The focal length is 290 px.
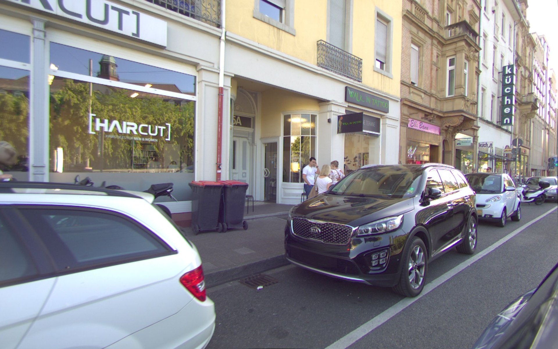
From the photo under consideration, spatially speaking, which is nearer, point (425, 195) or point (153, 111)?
point (425, 195)

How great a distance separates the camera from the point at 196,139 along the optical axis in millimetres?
6728

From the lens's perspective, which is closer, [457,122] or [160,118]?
[160,118]

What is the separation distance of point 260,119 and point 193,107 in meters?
4.58

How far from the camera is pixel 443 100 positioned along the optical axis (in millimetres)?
15769

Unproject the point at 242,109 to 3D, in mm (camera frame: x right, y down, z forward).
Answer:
(-1212, -2211, 10711)

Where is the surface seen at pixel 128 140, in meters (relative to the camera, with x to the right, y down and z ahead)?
(-5.28, -1.06, 10.36)

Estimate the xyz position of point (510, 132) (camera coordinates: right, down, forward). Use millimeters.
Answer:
(21983, -3444, 26933)

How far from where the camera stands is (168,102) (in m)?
10.8

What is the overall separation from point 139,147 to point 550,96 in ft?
197

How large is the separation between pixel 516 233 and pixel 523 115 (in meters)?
31.5

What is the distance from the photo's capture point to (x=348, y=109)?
10714 millimetres

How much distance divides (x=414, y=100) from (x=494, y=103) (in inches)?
578

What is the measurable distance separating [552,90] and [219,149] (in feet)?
207

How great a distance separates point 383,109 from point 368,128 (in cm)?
119

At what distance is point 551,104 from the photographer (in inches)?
1778

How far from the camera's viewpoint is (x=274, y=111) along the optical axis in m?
10.6

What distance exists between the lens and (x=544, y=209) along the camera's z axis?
39.9ft

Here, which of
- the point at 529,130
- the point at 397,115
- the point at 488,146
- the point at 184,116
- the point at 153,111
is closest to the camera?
the point at 184,116

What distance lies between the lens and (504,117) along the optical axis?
933 inches

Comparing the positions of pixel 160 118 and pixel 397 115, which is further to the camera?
pixel 397 115

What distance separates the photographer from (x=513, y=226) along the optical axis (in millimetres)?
8239

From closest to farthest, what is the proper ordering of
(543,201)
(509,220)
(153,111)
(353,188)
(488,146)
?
(353,188) → (509,220) → (153,111) → (543,201) → (488,146)
